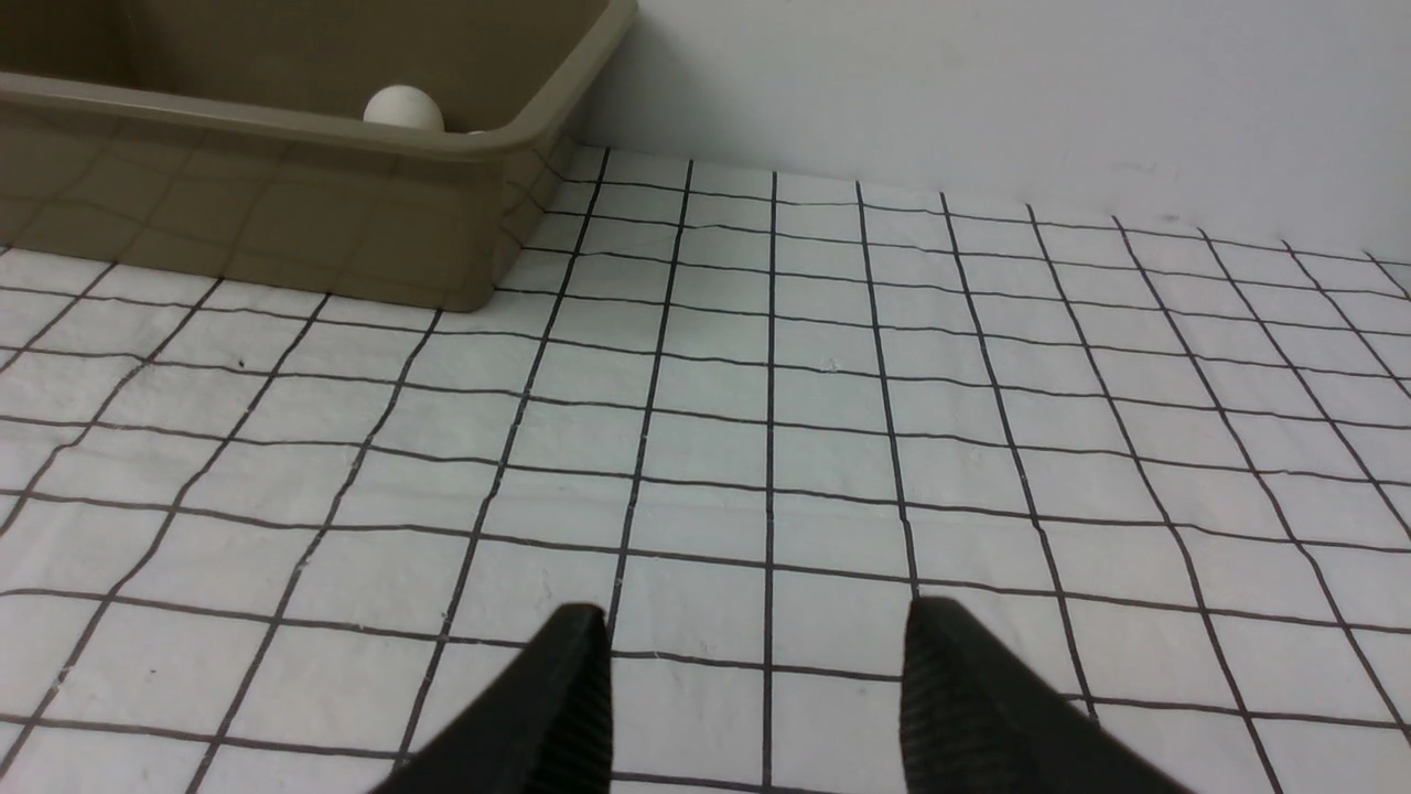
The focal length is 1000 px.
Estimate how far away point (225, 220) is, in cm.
41.2
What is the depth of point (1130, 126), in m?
0.545
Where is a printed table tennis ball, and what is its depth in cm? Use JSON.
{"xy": [399, 106], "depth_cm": 51.9}
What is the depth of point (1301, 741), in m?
0.297
